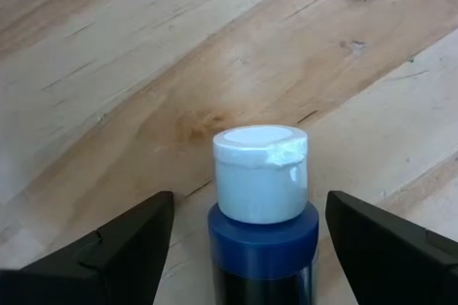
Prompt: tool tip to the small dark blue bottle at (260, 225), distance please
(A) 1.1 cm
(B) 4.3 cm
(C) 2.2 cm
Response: C

